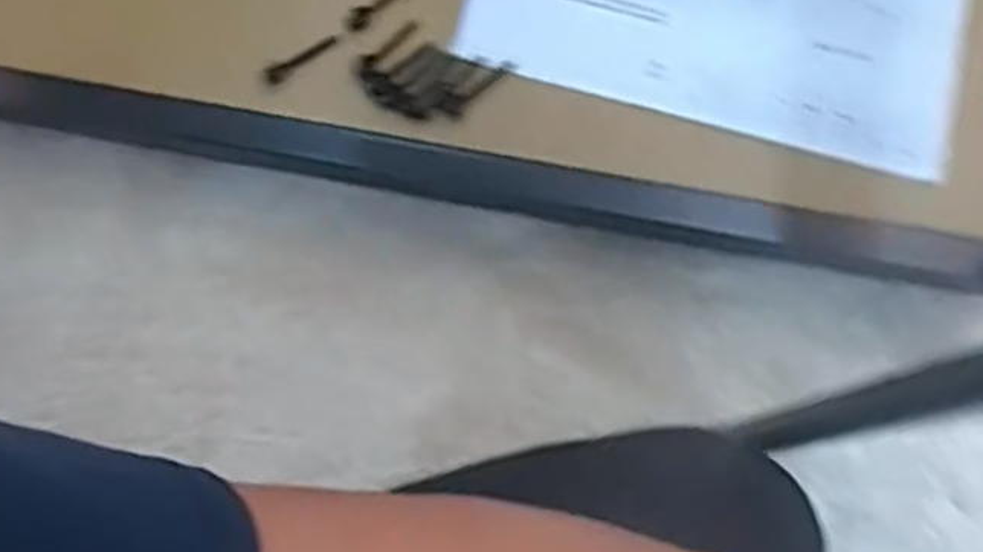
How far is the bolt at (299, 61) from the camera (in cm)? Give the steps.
Opposite edges: (262, 82), (340, 39)
Actual span ≈ 5.5 cm
Span in pixels = √((340 - 262)² + (82 - 39)²) = 89 px
Focal length ≈ 1050 px
Depth = focal length × actual span / span in pixels = 1050 × 5.5 / 89 = 64.9 cm
